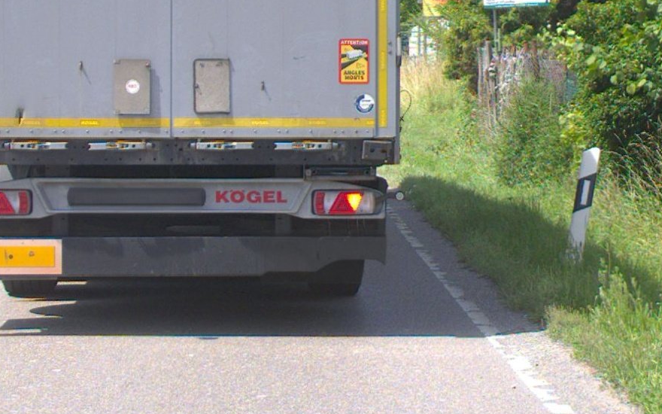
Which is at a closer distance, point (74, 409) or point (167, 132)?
point (74, 409)

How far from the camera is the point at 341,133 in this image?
46.1ft

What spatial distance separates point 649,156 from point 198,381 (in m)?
12.4

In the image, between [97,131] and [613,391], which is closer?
[613,391]

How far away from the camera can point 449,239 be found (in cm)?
2259

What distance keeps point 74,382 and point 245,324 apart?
2737mm

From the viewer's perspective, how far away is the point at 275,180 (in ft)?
57.7

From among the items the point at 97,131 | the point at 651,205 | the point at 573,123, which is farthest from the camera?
the point at 573,123

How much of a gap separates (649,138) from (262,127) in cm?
1069

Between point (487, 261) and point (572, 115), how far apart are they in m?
10.2

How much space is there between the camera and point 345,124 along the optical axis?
1404 cm

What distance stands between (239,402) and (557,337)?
10.7ft

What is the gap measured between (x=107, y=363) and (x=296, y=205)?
157cm

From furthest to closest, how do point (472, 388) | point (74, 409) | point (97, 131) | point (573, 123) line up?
point (573, 123), point (97, 131), point (472, 388), point (74, 409)

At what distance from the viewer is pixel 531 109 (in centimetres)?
3611

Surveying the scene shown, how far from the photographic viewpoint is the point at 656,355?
12.7 metres

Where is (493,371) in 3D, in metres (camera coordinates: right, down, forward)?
(0.82, 0.83, 13.09)

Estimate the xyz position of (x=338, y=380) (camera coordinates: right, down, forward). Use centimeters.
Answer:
(4, 85, 1275)

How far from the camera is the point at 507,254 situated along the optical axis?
1942 cm

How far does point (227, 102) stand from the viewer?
1415 centimetres

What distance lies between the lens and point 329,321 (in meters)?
15.6

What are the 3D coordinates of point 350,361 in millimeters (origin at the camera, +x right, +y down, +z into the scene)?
(106, 808, 13599)
